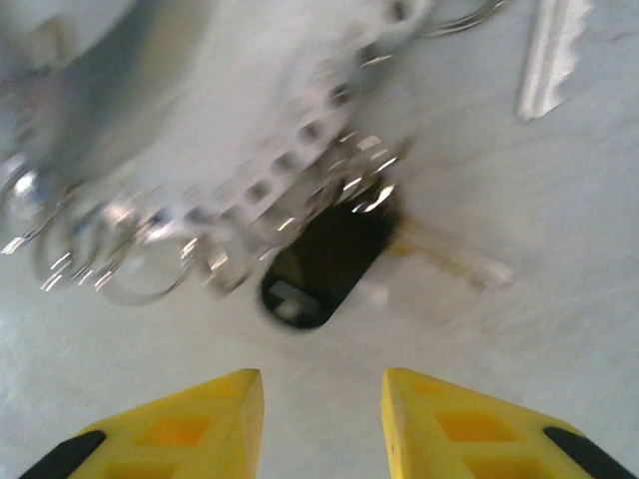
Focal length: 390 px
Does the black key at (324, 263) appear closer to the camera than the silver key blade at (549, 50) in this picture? no
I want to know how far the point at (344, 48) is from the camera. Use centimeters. Roughly 8.6 cm from the viewpoint.
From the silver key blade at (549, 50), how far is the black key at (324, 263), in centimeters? Straight line: 6.8 cm.
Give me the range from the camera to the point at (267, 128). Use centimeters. It's about 9.6 cm away.
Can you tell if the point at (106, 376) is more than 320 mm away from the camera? no
